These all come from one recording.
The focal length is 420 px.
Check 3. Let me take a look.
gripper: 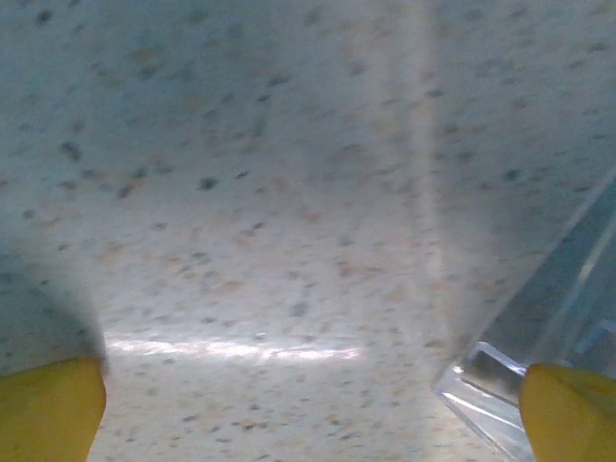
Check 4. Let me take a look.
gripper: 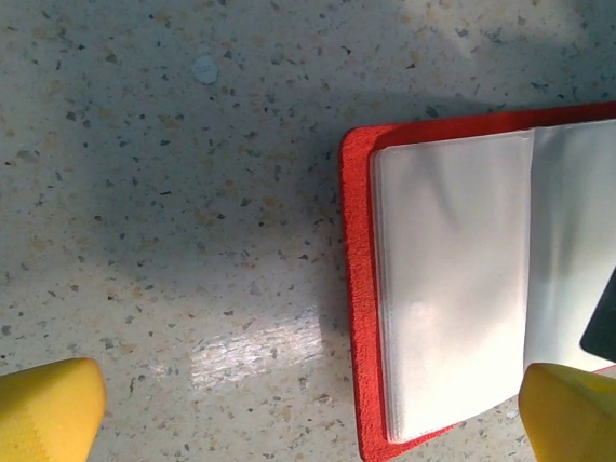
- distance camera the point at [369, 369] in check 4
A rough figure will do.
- approx. 5 inches
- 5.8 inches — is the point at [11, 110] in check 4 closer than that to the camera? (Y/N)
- Y
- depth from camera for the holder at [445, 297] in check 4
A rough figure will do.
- approx. 5 inches
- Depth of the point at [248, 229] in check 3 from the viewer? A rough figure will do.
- approx. 4 inches
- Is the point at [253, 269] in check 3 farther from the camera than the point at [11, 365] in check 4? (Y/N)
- N
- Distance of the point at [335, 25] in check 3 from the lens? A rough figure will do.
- approx. 3 inches
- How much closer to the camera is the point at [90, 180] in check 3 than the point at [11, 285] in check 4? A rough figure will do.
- 2 inches
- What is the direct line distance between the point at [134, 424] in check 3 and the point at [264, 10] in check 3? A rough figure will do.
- approx. 4 inches
